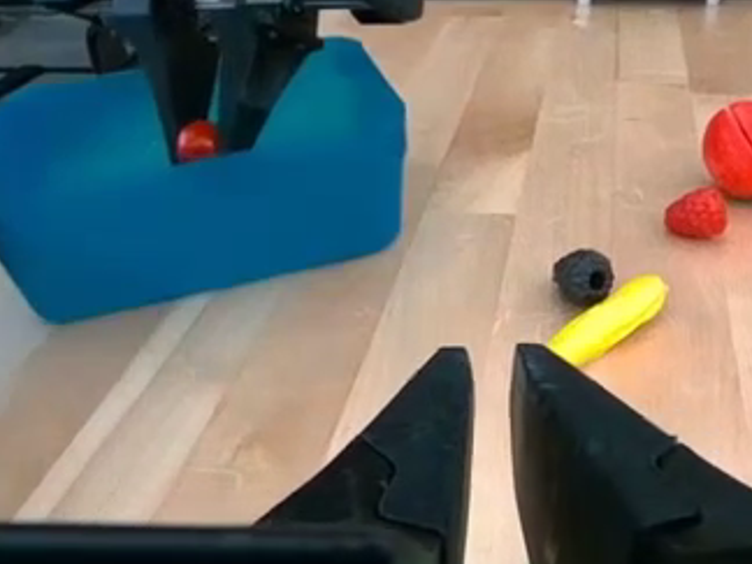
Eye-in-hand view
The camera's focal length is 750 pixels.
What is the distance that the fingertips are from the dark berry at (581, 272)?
About 19.9 cm
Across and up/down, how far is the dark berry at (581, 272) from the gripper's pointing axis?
5.2 cm to the right, 5.6 cm down
